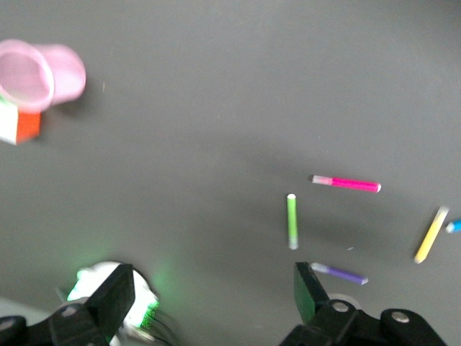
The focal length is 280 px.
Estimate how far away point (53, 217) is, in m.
0.614
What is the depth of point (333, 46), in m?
0.449
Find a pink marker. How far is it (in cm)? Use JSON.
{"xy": [346, 183], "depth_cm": 54.5}
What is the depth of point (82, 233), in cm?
62.9
